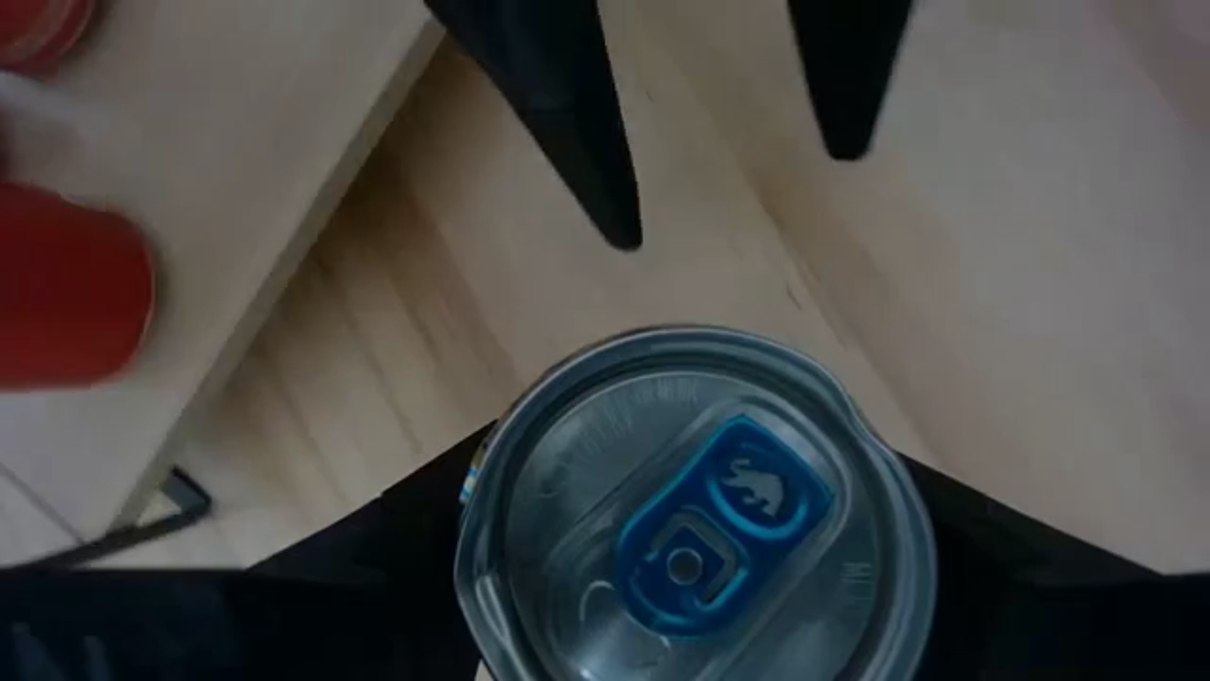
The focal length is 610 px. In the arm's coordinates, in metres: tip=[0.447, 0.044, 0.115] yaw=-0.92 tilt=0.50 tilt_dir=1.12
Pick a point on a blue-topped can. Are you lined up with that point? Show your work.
Blue-topped can: pixel (694, 545)
Spot straight below the gripper: (665, 452)
Offset right in the picture ≈ 0.010 m
Offset up in the picture ≈ -0.005 m
Picture right, in the arm's axes = (cos(yaw), sin(yaw)) = (cos(-0.92), sin(-0.92)) = (0.606, -0.796)
Picture up, in the arm's axes = (-sin(yaw), cos(yaw)) = (0.796, 0.606)
Move = offset right × picture right + offset up × picture up = 0.010 × (0.606, -0.796) + (-0.005) × (0.796, 0.606) = (0.002, -0.011) m
Target = tip + move = (0.447, 0.044) + (0.002, -0.011) = (0.449, 0.033) m
Length of the move = √(0.002² + (-0.011)²) = 0.011 m
Lined up (within 0.02 m)? 0.011 < 0.02, so yes
